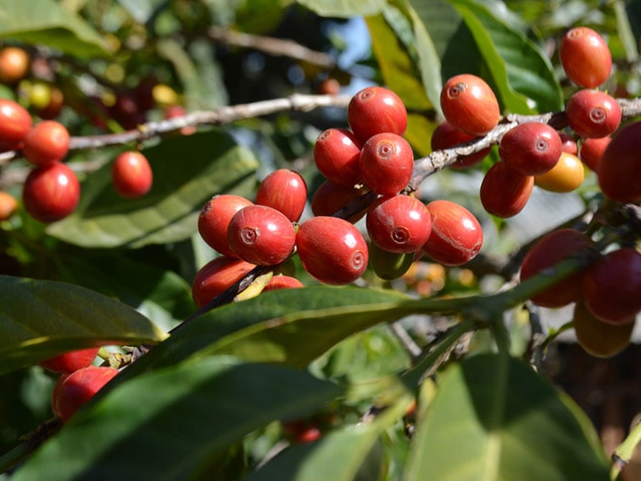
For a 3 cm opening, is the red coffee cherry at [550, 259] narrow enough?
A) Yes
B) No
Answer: A)
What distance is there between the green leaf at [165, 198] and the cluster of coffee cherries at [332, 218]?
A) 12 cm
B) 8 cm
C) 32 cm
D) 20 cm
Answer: A)
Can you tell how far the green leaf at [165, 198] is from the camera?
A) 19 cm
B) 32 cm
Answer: B)
